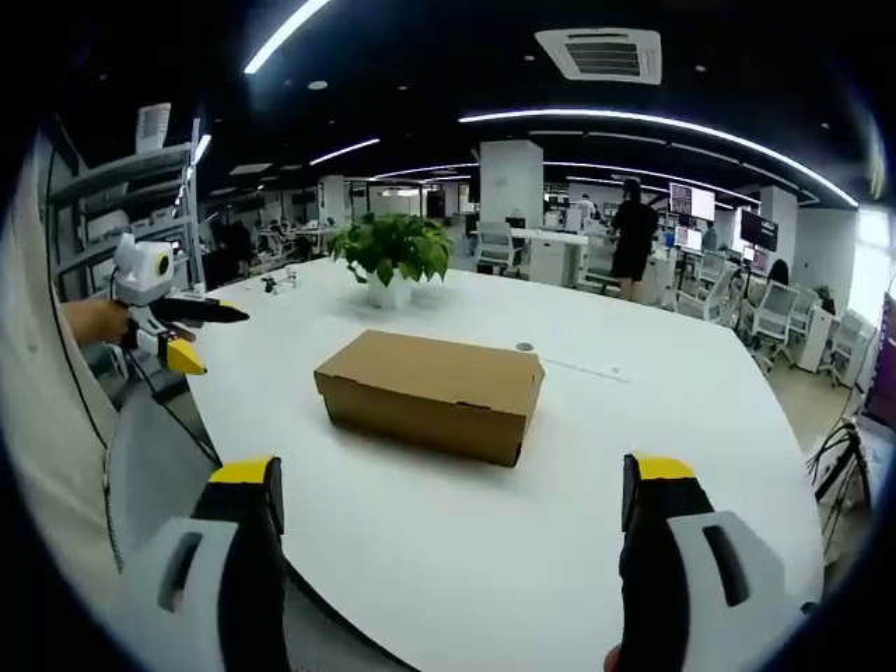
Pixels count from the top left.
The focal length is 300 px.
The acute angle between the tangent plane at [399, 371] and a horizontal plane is 1°.
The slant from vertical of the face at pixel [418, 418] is 2°.
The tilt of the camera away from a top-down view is 65°.
